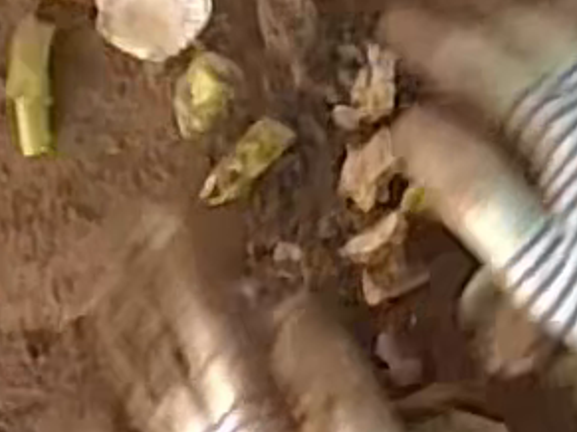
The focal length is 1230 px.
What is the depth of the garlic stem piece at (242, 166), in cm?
44.7
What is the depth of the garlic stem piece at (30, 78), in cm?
45.5
